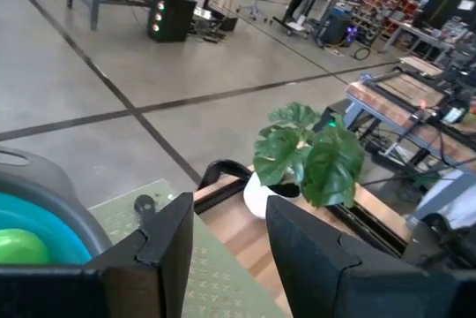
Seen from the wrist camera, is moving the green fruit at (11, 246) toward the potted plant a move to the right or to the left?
right
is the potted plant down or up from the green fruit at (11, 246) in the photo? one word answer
up
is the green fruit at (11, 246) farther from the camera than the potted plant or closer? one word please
closer
